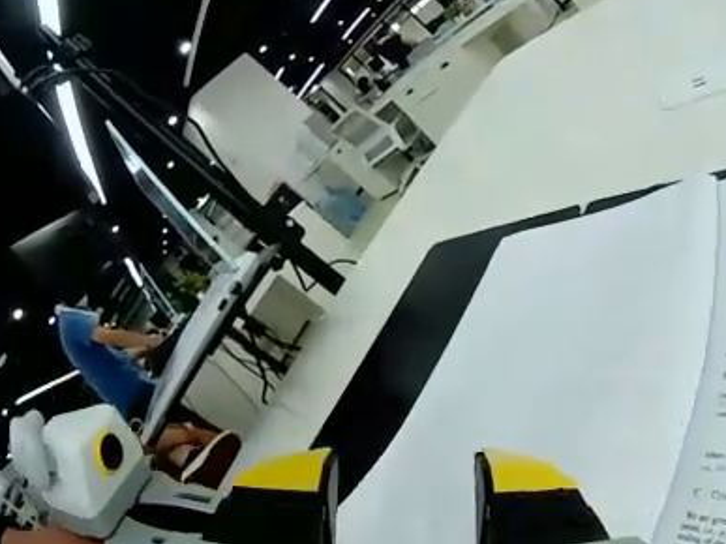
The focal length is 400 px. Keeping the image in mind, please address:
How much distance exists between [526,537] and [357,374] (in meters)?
0.298

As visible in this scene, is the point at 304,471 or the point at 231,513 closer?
the point at 231,513

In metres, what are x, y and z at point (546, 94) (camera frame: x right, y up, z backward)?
(0.244, 0.244, -0.459)

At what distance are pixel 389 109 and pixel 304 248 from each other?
2.774m

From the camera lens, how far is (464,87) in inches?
88.96

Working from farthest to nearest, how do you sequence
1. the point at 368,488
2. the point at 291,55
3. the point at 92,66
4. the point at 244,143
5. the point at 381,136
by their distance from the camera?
1. the point at 291,55
2. the point at 244,143
3. the point at 381,136
4. the point at 92,66
5. the point at 368,488

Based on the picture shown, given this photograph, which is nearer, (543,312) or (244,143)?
(543,312)

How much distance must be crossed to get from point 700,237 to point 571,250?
0.306 feet

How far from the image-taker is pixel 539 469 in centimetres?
8.6

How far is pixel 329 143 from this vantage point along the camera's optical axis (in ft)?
11.744

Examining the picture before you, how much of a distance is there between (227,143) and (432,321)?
177.42 inches

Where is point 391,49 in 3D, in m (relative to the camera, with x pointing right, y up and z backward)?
(0.296, 2.742, -4.337)

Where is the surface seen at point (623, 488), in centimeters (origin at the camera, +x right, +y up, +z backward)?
(9.4, -8.0, -10.6)

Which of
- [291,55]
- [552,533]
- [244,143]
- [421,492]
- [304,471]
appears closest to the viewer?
[552,533]

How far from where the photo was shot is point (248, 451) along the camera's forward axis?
0.439m

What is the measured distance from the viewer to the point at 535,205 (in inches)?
12.04

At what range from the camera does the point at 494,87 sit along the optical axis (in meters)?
0.705

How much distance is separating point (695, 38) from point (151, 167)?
604 millimetres

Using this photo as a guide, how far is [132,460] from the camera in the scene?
203 mm

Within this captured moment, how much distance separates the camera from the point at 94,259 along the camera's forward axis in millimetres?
1408

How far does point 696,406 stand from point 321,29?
19.458 ft

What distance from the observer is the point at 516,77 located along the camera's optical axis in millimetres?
633

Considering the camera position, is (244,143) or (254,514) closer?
(254,514)
